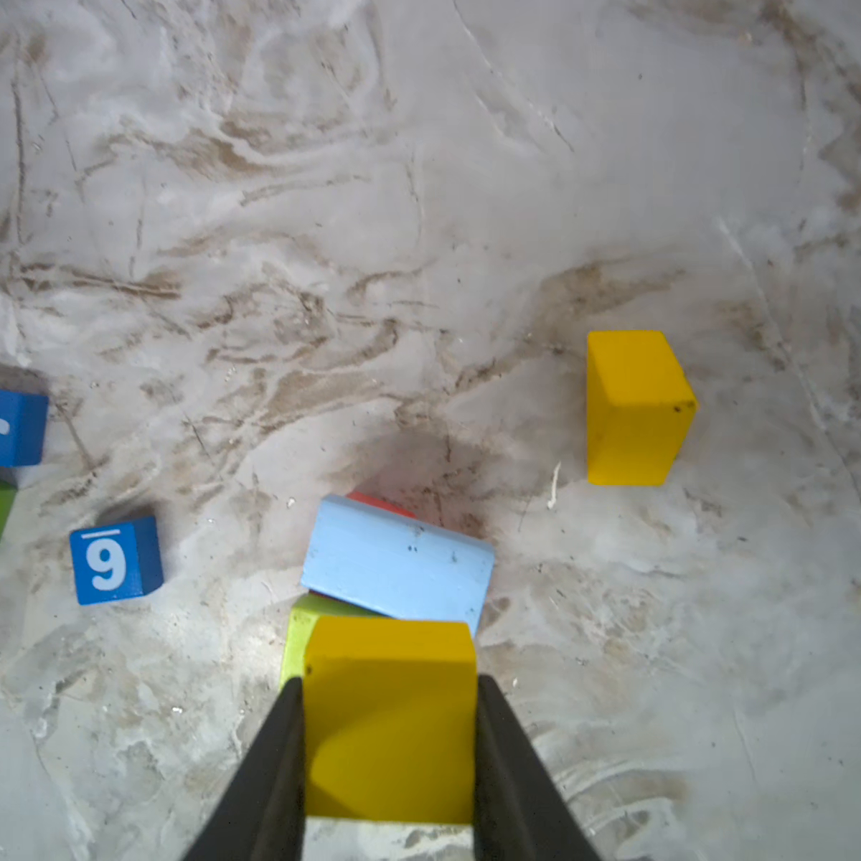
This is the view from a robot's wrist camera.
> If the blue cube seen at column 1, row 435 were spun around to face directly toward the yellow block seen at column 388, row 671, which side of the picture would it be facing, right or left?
right
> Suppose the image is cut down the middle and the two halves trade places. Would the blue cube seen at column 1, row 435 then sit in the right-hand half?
yes
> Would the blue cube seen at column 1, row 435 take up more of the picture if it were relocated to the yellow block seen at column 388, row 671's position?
yes
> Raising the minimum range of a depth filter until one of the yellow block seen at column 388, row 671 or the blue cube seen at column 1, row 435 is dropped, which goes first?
the yellow block
